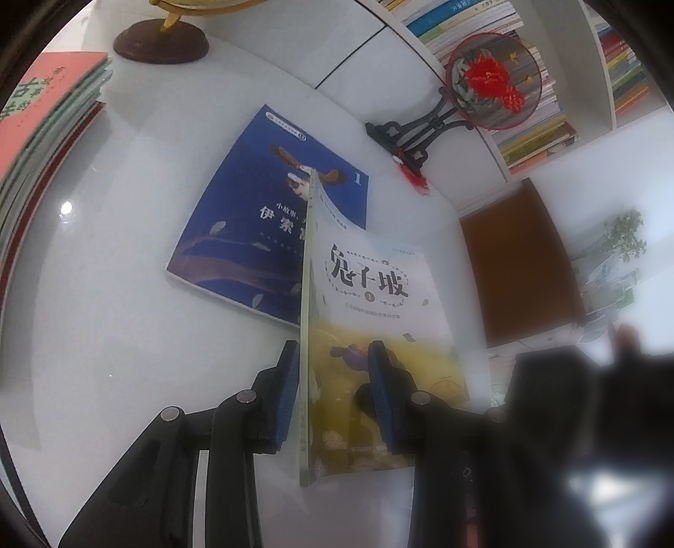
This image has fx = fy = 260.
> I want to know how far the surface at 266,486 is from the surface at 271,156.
269 mm
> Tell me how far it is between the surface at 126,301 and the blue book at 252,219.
110 mm
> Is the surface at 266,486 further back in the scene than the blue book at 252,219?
No
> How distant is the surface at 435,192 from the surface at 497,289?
266 mm
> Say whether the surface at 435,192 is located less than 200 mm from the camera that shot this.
No
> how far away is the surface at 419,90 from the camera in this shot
337 mm
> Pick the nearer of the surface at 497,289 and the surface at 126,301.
The surface at 126,301
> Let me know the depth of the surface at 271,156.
223 mm
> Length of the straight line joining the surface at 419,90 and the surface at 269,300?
422 mm
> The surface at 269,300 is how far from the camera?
173 mm
